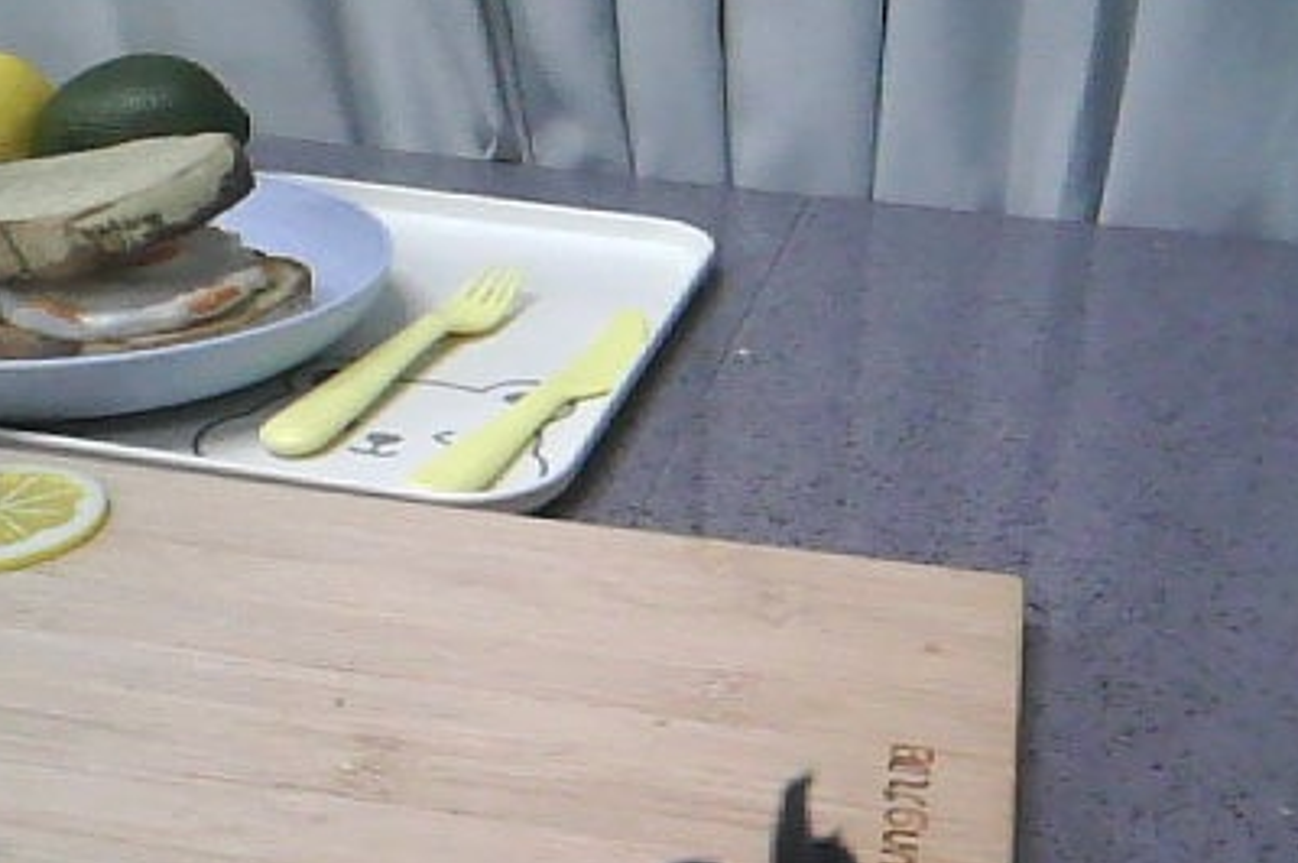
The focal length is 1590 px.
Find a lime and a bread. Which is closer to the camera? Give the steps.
Lime: pixel (141, 92), depth ≈ 66.8 cm
Bread: pixel (47, 218), depth ≈ 50.1 cm
Compare the depths: 50.1 < 66.8
Closer: bread
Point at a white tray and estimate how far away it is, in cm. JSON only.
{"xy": [588, 261], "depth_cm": 68.3}
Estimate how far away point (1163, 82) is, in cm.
72.4
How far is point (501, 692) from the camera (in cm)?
38.5
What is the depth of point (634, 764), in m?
0.364
